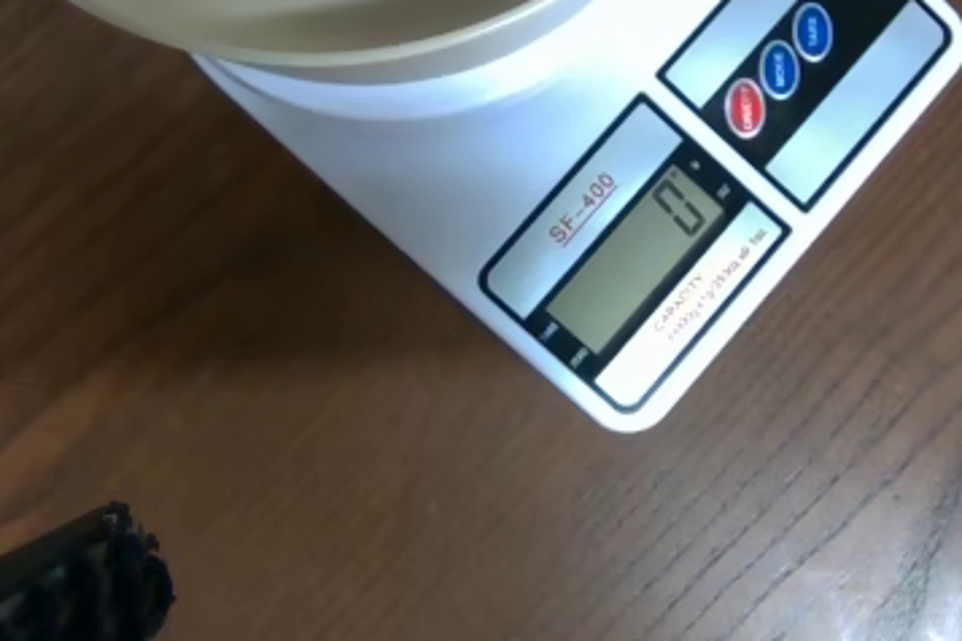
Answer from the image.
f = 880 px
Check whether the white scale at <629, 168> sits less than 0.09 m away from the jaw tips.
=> No
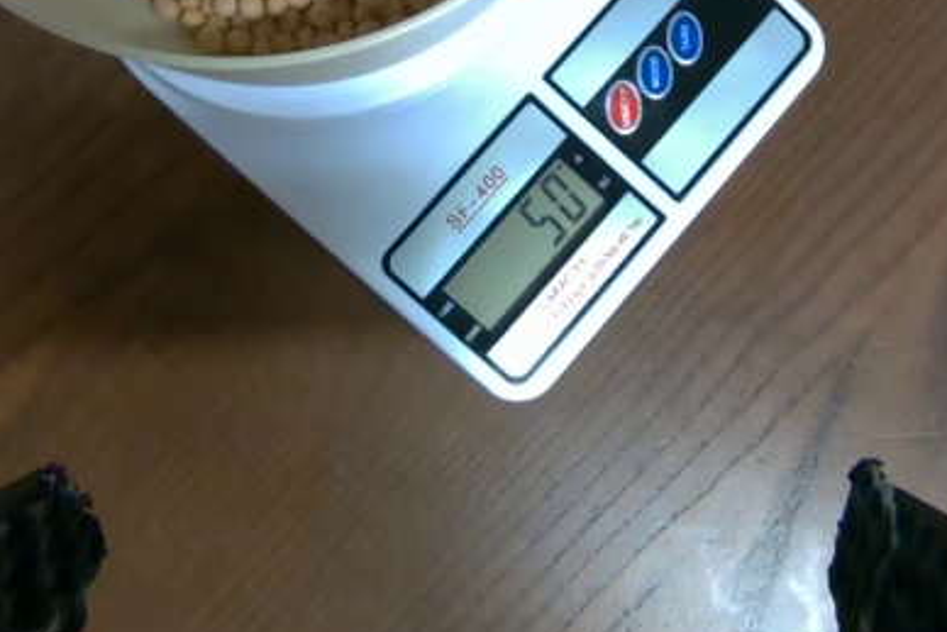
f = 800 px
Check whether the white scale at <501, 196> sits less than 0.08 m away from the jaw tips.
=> No
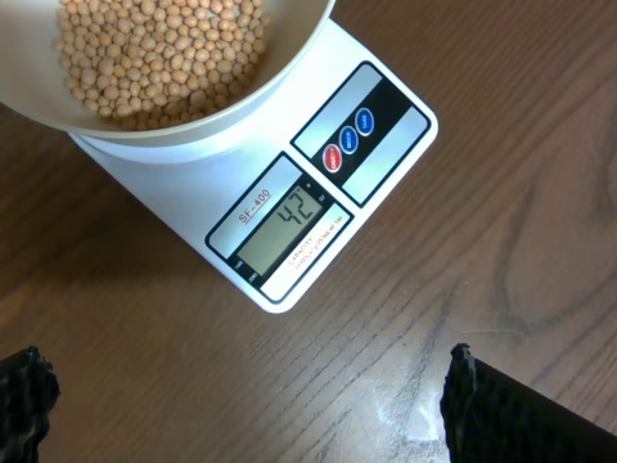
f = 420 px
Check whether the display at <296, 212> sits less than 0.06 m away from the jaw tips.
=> No
